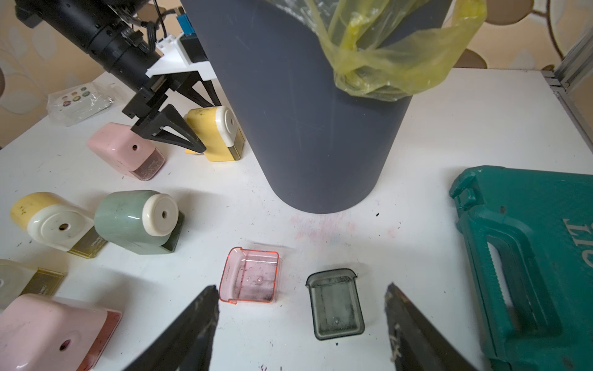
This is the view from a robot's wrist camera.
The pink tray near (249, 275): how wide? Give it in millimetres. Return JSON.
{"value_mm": 73}
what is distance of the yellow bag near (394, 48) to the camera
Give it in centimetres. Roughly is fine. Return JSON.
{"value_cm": 11}
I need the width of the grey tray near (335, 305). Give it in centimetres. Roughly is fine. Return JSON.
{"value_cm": 5}
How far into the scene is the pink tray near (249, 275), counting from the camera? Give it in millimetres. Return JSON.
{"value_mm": 267}
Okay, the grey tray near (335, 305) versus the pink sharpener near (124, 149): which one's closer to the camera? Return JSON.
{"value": "grey tray"}
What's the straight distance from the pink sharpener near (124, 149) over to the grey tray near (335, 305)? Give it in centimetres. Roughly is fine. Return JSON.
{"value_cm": 37}
